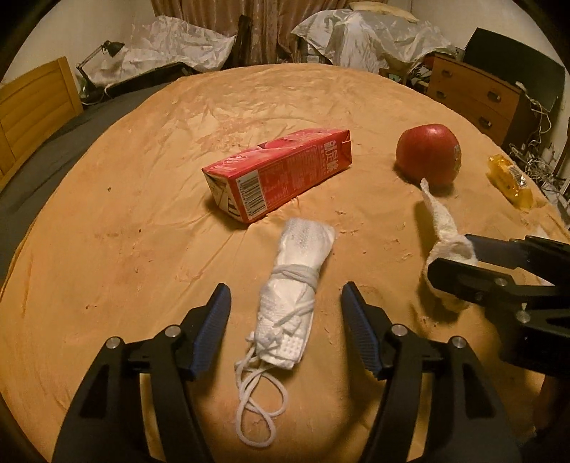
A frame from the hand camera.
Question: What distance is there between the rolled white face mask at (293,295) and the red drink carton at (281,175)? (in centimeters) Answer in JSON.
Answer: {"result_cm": 9.4}

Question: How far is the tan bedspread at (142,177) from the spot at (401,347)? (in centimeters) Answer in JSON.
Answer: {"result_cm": 28.2}

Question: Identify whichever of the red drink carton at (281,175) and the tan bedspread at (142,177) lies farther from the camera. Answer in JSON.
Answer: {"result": "tan bedspread"}

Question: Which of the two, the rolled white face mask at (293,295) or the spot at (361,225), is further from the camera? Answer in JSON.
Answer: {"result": "spot at (361,225)"}

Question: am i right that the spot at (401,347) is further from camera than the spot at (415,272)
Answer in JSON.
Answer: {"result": false}

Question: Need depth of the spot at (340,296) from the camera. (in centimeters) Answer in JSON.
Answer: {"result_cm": 12.7}

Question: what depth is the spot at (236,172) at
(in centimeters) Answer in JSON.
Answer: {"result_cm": 13.9}

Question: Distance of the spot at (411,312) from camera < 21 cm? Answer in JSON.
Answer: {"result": true}

